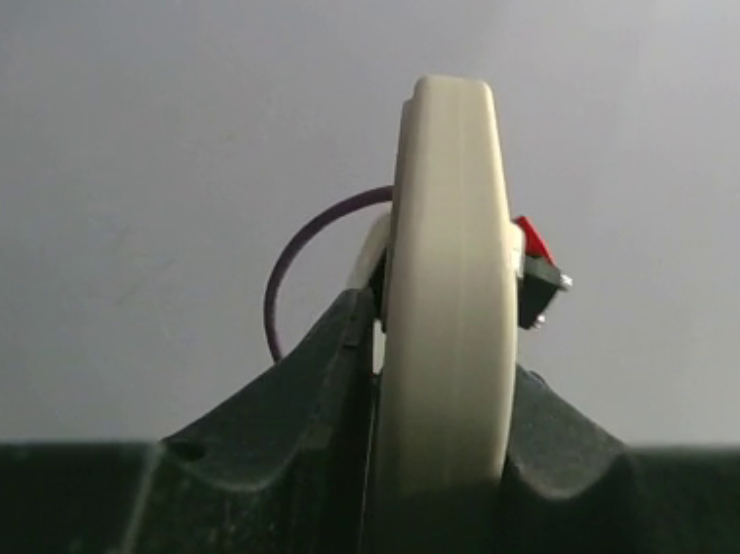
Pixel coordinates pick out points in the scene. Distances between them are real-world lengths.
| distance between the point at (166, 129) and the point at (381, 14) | 0.212 m |
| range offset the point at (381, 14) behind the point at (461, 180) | 0.561 m |
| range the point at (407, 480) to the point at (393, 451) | 0.003 m |
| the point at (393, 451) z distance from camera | 0.078 m |
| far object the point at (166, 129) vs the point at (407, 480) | the point at (166, 129) |
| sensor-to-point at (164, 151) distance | 0.667 m |
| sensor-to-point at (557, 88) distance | 0.677 m |
